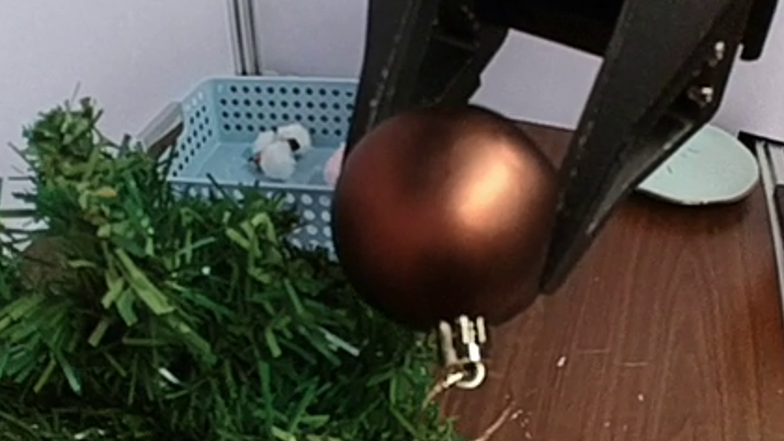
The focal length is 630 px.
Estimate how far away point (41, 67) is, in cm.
54.2
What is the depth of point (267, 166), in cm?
61.9
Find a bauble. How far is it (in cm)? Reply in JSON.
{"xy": [446, 211], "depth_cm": 11.0}
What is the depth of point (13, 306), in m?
0.110
